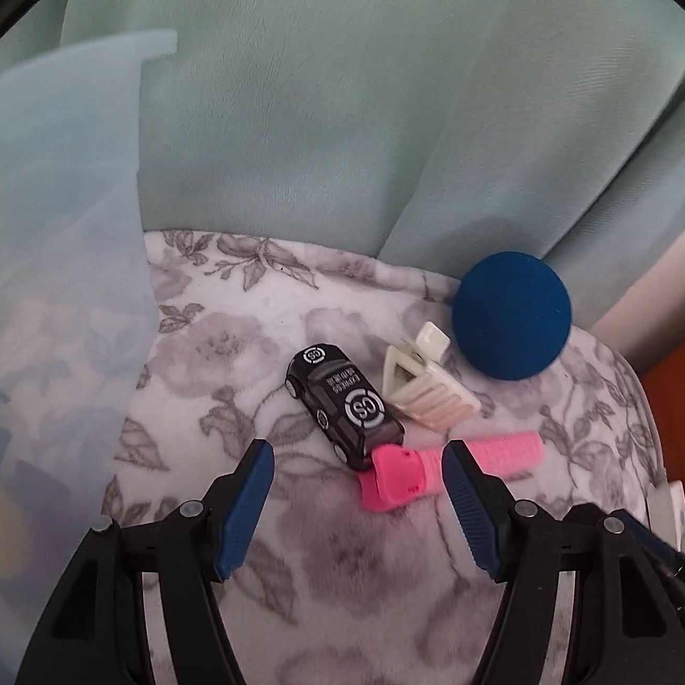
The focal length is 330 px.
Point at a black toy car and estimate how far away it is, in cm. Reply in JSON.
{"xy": [344, 403], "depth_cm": 14.7}
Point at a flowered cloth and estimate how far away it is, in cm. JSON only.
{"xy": [336, 569], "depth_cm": 12.4}
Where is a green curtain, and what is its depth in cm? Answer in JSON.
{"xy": [409, 132], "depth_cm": 14.7}
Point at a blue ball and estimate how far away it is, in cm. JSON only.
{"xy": [512, 315], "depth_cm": 17.1}
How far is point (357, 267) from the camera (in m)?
0.222
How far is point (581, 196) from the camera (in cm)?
13.9
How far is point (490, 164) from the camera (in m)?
0.138
